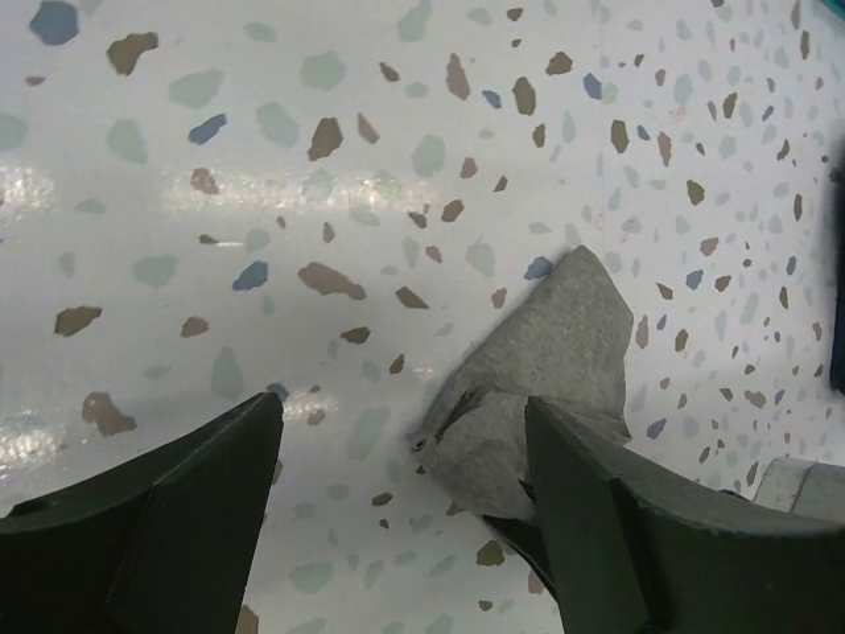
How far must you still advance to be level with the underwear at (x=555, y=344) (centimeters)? 9.3
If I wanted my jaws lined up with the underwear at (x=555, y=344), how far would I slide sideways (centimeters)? right: 7.5
